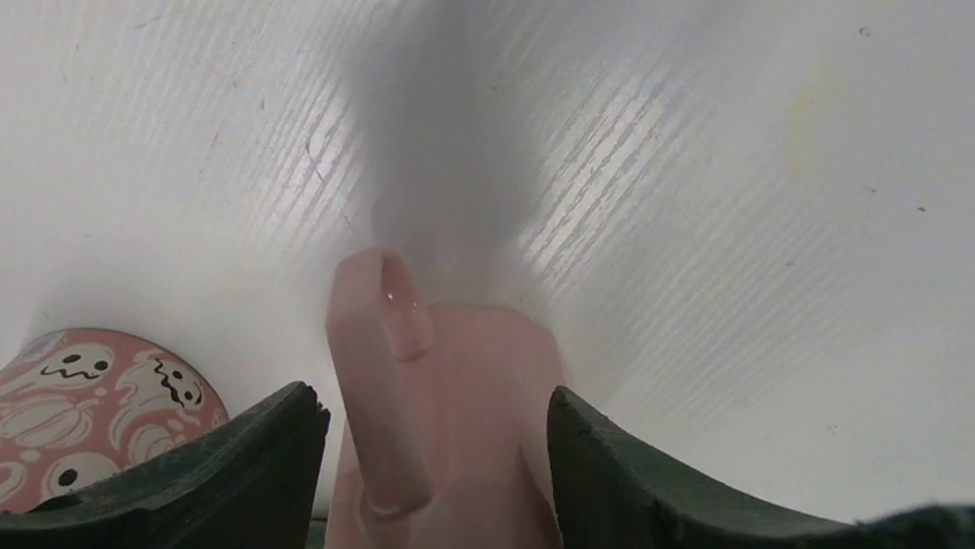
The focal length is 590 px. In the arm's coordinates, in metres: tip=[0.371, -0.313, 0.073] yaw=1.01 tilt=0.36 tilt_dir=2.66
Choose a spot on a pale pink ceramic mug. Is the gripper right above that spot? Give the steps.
Pale pink ceramic mug: pixel (463, 403)
Where the gripper would land: (431, 393)
Error right in the image ≈ 0.008 m
Error up in the image ≈ -0.005 m
Image right, in the arm's axes = (cos(yaw), sin(yaw)) = (cos(1.01), sin(1.01)) = (0.532, 0.847)
Image up, in the arm's axes = (-sin(yaw), cos(yaw)) = (-0.847, 0.532)
Move = error right × image right + error up × image up = 0.008 × (0.532, 0.847) + (-0.005) × (-0.847, 0.532) = (0.008, 0.004) m
New position = tip + move = (0.371, -0.313) + (0.008, 0.004) = (0.379, -0.309) m
Distance to move = √(0.008² + 0.004²) = 0.009 m
Lined up (within 0.02 m)? 0.009 < 0.02, so yes
